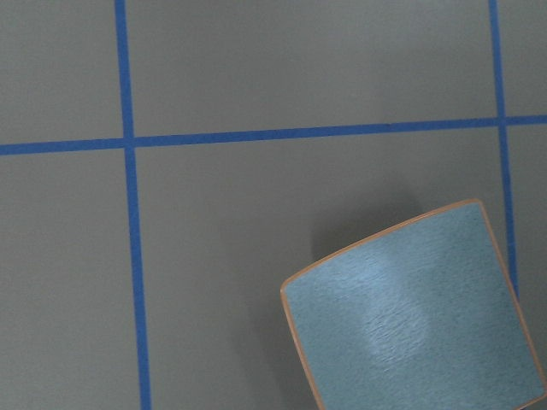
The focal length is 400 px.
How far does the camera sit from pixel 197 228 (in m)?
0.400

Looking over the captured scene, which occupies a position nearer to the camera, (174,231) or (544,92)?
(174,231)

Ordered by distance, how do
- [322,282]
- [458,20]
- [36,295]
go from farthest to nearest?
[458,20] > [36,295] > [322,282]

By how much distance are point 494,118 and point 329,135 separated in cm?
19.4

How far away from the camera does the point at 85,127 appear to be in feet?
1.267

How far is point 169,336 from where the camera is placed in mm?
395

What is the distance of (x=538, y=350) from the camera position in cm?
45.2

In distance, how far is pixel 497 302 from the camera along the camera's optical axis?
1.265ft

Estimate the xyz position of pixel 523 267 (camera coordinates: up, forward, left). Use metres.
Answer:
(-0.070, 0.450, -0.284)

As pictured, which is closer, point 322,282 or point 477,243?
point 322,282

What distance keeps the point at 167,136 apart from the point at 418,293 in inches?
11.30

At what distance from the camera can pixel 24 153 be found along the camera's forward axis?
378 mm

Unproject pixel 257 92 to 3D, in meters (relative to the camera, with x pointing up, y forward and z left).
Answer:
(0.118, 0.410, 0.016)

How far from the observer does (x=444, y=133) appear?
438 millimetres

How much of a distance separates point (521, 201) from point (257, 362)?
0.345 metres

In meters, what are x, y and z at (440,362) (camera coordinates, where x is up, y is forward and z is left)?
(-0.146, 0.370, -0.156)

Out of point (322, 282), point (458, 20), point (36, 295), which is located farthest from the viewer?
point (458, 20)

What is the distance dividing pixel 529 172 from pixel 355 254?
25.0 centimetres

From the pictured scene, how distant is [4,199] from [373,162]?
14.49 inches

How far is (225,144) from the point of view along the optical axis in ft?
1.329

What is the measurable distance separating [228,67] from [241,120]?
0.185 ft

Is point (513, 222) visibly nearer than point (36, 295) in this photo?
No

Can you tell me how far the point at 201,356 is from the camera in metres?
0.400
